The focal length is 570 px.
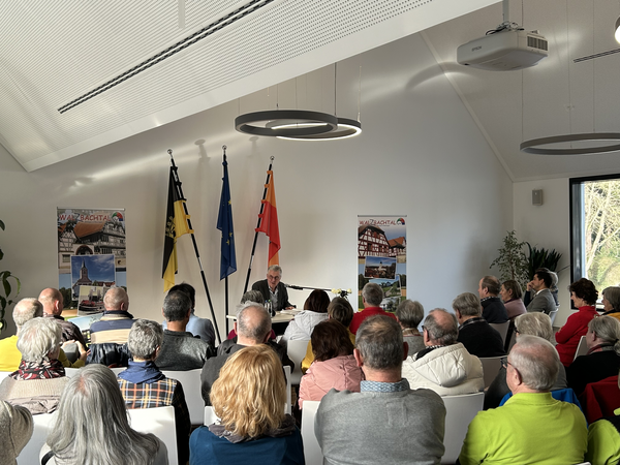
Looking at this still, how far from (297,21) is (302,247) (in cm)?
593

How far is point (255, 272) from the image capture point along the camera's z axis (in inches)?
330

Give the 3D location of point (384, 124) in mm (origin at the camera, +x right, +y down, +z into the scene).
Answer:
(1252, -1804, 9570)

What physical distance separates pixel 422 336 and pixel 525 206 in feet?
26.0

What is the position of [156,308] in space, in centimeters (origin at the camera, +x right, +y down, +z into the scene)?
(-203, 100, 758)

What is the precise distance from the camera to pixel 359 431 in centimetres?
221

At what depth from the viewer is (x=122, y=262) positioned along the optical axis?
23.9ft

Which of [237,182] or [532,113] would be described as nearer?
[237,182]

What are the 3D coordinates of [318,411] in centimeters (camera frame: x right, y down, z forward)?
(4, 75, 238)

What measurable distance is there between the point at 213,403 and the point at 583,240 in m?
10.00

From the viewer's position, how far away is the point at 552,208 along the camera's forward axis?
10766 millimetres

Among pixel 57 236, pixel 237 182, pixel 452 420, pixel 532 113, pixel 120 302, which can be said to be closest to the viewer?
pixel 452 420

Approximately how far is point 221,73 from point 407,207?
6.55 meters

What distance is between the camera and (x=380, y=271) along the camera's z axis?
953cm

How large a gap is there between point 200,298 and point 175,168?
1.83 meters

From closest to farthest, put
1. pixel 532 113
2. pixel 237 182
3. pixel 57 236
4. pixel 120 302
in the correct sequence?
pixel 120 302, pixel 57 236, pixel 237 182, pixel 532 113

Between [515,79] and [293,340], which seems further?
[515,79]

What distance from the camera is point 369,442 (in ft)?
7.20

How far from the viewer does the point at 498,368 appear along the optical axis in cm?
411

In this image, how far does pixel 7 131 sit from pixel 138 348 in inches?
171

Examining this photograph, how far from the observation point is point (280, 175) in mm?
8641

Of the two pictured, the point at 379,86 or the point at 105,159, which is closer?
the point at 105,159

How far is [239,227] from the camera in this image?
8250 millimetres
